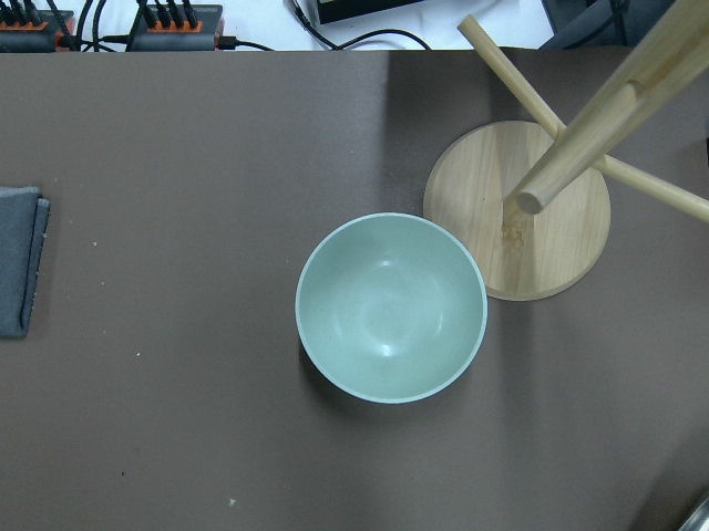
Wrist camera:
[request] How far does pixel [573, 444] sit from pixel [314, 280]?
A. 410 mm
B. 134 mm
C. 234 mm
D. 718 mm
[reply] C
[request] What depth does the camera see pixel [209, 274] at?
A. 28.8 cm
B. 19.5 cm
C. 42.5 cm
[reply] C
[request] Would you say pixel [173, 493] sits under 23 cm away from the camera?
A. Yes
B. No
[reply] B
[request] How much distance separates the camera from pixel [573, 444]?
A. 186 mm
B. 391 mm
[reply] B
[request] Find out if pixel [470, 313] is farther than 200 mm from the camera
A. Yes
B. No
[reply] A
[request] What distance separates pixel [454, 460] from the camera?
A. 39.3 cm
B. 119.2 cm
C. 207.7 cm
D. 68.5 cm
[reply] A
